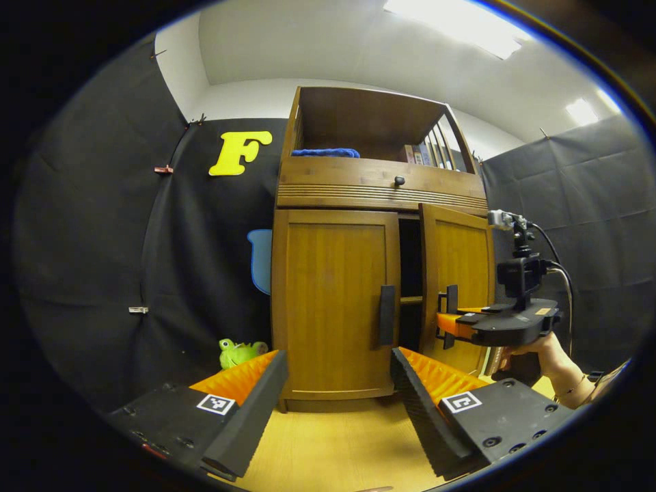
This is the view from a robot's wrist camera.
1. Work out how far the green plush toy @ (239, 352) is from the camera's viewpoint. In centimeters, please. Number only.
50.7
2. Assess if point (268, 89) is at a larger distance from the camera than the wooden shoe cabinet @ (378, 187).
yep
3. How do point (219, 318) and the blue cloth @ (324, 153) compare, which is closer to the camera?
blue cloth @ (324, 153)
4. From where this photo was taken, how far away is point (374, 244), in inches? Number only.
18.7
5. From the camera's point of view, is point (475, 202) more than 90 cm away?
nope
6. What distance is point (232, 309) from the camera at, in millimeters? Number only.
851
